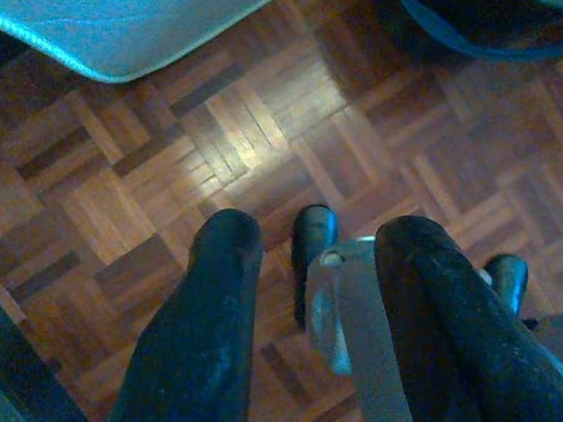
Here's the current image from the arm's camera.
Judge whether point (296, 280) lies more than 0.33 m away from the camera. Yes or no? yes
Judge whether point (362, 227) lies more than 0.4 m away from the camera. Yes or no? yes
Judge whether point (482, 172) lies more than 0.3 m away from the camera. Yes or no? yes
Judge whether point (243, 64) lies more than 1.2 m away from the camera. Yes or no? no
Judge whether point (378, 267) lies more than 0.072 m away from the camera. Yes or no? yes
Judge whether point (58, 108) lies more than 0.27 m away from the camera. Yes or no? yes
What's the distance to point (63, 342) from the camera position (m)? 0.638
